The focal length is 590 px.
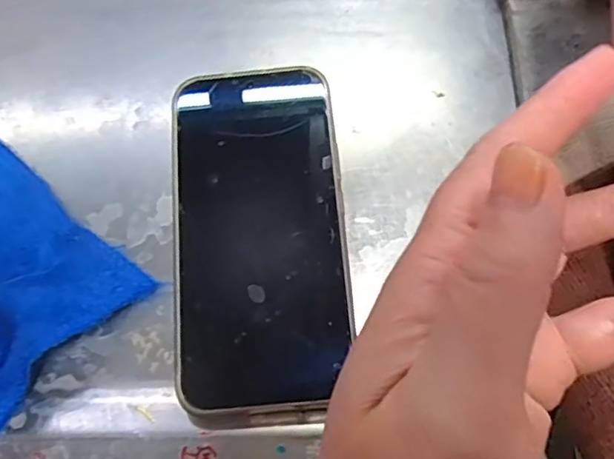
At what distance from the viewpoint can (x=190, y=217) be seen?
26.6 cm

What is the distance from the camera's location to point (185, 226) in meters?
0.266

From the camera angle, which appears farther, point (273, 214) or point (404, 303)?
point (273, 214)

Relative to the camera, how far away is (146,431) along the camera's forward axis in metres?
0.244

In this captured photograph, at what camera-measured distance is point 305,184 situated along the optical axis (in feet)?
0.875

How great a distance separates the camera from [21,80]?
309mm

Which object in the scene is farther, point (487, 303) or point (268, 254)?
point (268, 254)

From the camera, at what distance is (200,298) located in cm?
25.4

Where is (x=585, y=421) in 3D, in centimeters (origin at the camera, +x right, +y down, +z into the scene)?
(9.4, 6.5, 20.0)

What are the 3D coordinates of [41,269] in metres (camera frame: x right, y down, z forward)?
(-0.119, 0.018, 0.267)

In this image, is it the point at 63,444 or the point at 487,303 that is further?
the point at 63,444

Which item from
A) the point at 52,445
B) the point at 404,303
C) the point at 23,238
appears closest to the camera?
the point at 404,303

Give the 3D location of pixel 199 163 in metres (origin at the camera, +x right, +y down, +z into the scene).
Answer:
(-0.049, -0.030, 0.273)

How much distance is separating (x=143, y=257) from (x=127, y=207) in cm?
2.7

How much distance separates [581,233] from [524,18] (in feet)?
0.505

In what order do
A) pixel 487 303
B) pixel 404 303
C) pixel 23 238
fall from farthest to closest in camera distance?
pixel 23 238 > pixel 404 303 > pixel 487 303

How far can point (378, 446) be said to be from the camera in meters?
0.129

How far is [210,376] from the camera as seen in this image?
0.244 metres

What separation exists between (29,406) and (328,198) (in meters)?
0.156

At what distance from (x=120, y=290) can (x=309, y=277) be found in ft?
0.276

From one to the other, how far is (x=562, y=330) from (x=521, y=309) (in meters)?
0.068

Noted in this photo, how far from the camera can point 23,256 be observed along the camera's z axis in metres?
0.269

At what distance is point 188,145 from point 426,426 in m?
0.192
